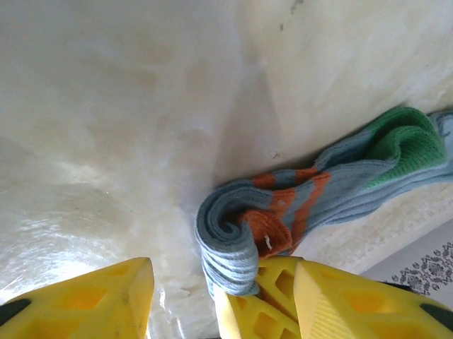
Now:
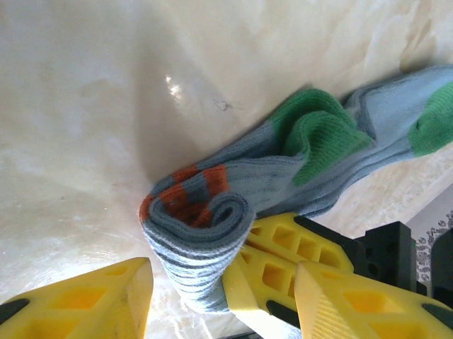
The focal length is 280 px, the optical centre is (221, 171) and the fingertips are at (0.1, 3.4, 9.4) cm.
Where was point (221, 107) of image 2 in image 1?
[272, 155]
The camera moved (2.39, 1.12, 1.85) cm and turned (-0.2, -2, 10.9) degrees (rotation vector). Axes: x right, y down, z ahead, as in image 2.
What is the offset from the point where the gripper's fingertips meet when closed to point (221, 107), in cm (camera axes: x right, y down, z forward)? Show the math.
In image 1: (272, 155)
Lens distortion: small
Without the rotation = (272, 155) rotated by (0.2, 2, -10.9) degrees = (278, 144)
Disparity in x = 278 - 221 = 57 px
Pixels from centre = 278 - 221 = 57 px
Depth = (focal length * move right - pixels from centre * move ahead) / disparity = (280 * 2.39 - 57 * 1.85) / 57 = (669.2 - 105.45) / 57 = 563.75 / 57 = 9.9 cm
Right of the camera = (x - centre x) * depth / focal length = (221 - 221) * 9.9 / 280 = 0.0 cm
Down from the camera = (y - centre y) * depth / focal length = (107 - 171) * 9.9 / 280 = -2.3 cm
From the fingertips = (right, down, depth) - fingertips = (0.0, -2.3, 9.9) - (0.1, 3.4, 9.4) = (-0.1, -5.7, 0.5) cm
Between the fingers? no
